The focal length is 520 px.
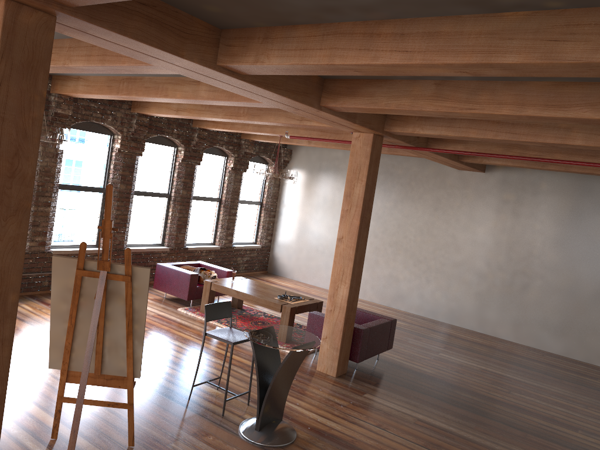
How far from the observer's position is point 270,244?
13.0m

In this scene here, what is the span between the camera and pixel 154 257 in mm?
10010

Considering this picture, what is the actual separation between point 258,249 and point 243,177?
1832mm

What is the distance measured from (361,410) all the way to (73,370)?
307cm

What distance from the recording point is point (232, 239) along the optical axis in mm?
11782

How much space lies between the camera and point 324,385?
6200 millimetres

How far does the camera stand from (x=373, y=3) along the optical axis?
2887 mm

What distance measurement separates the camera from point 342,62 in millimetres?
3271

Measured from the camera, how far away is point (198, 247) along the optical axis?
35.9 ft

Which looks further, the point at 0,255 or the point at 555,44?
the point at 0,255

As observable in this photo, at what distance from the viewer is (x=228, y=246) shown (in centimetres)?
1172

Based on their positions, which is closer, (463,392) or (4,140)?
(4,140)

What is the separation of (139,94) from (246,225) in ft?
20.0

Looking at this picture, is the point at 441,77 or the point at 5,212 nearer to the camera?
the point at 5,212

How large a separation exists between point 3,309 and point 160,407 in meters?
2.48

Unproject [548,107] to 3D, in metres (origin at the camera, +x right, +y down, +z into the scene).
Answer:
(1.88, -0.71, 3.94)

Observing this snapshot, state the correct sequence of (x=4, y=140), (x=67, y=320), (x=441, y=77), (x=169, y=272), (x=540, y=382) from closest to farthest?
1. (x=4, y=140)
2. (x=67, y=320)
3. (x=441, y=77)
4. (x=540, y=382)
5. (x=169, y=272)

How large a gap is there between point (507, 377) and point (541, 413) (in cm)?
124

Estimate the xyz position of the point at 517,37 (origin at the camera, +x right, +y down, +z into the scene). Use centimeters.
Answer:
(112, -84, 269)

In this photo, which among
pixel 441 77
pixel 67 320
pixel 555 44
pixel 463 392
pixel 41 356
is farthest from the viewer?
pixel 463 392

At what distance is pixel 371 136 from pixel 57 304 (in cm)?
401

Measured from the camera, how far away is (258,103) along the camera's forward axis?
559 cm

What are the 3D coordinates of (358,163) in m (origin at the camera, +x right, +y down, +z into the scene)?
(0.73, -0.47, 6.48)
